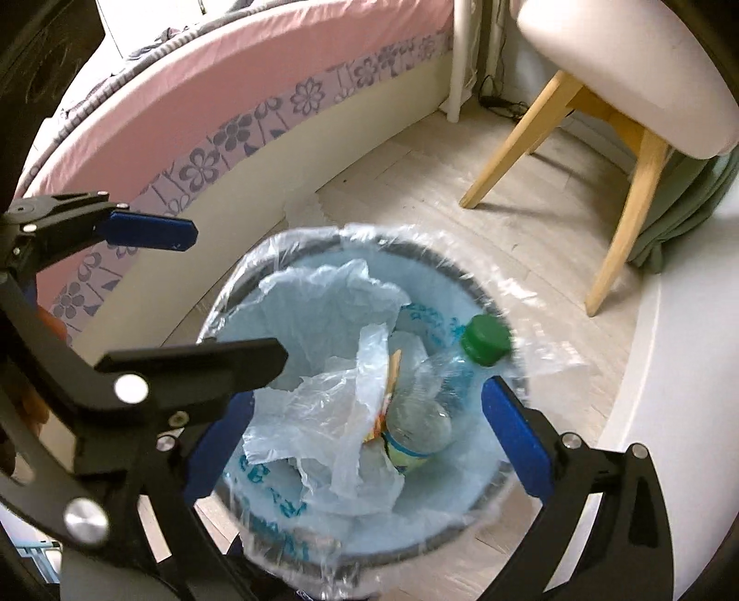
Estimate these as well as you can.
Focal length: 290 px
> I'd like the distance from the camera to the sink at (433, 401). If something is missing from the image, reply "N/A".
N/A
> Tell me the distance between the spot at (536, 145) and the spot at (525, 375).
~86.7 centimeters
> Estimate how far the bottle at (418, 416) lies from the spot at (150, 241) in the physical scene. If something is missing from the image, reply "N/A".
~21.6 centimeters
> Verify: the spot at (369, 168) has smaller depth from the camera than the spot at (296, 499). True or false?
false
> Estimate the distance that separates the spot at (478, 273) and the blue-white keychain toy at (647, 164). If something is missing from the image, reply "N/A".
N/A
